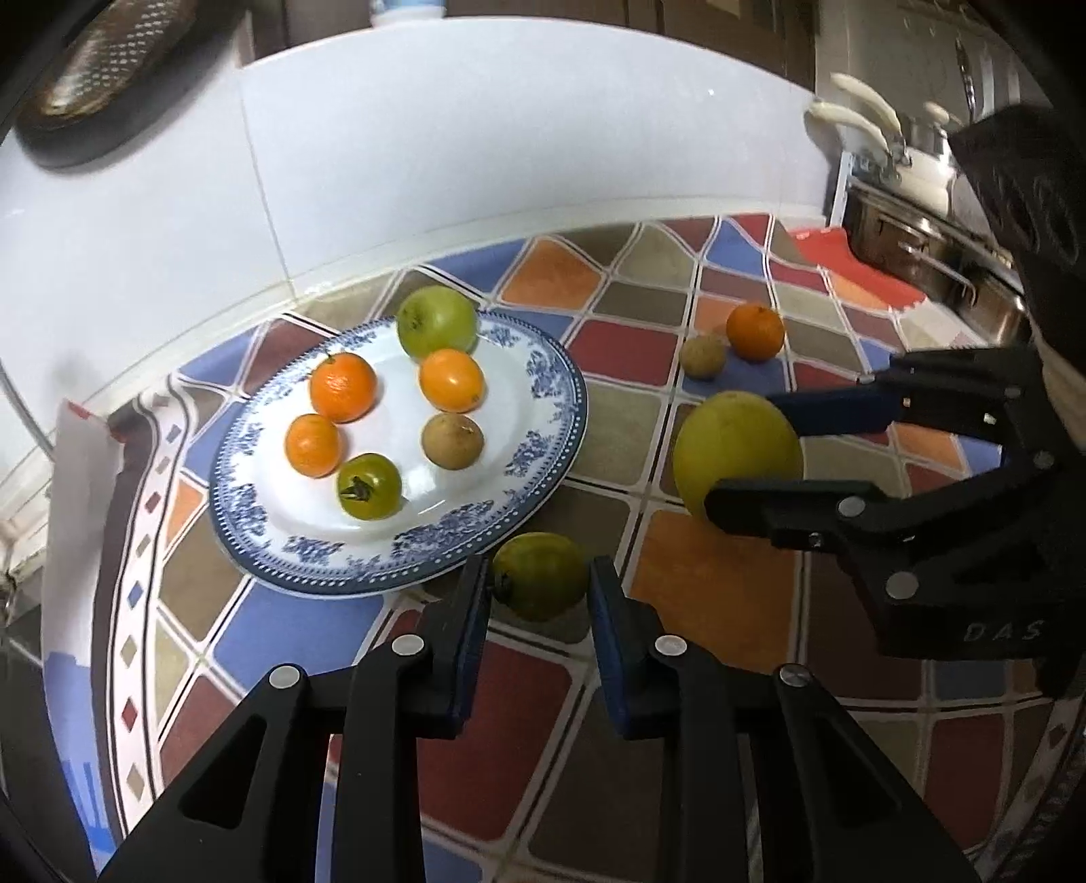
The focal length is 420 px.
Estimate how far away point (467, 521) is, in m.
0.16
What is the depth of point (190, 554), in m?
0.17
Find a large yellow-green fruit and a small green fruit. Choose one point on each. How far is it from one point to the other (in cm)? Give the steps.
Large yellow-green fruit: at (737, 452), depth ≈ 12.2 cm
Small green fruit: at (540, 574), depth ≈ 11.5 cm
Offset across the image ≈ 7.2 cm
Depth offset = 12.2 - 11.5 = 0.7 cm
Total distance = √(offset across the image² + depth offset²) = √(7.2² + 0.7²) = 7.2 cm
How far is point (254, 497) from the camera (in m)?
0.18
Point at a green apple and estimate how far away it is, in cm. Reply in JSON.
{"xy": [436, 321], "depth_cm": 22.6}
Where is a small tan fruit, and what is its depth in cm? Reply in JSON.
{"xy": [703, 355], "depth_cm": 22.3}
